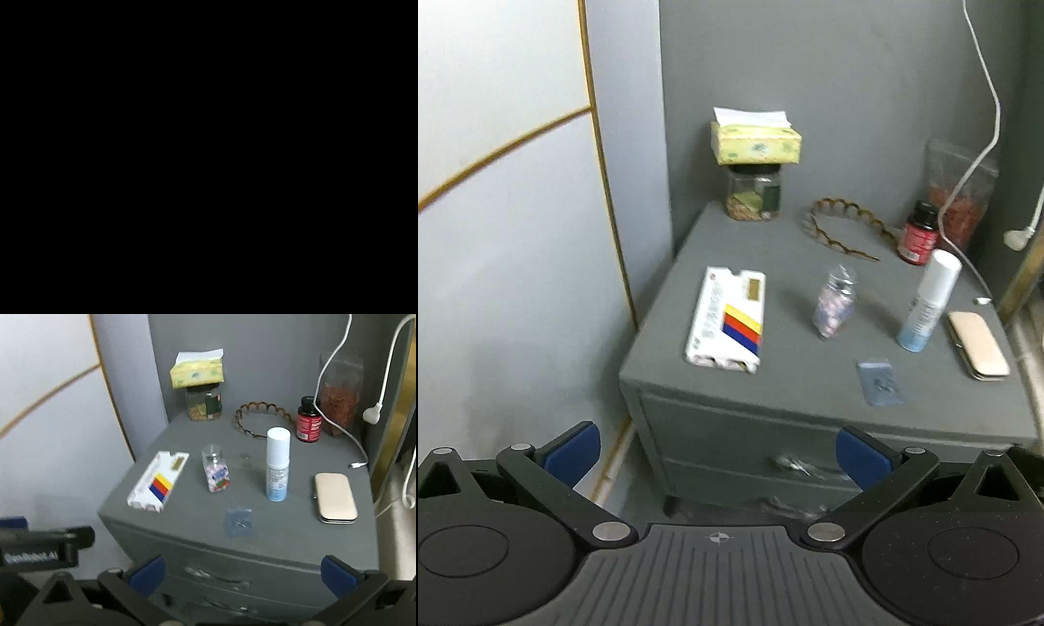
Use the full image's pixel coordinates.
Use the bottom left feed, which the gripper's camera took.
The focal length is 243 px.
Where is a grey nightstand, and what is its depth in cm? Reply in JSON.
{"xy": [188, 524], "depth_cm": 37.1}
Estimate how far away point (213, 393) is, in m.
0.54
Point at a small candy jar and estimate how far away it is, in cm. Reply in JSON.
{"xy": [216, 474], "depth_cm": 38.6}
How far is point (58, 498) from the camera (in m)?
0.42
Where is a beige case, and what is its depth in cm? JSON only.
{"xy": [336, 498], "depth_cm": 36.7}
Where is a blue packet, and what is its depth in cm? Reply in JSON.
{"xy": [239, 522], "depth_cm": 37.0}
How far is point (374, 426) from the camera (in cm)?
41.7
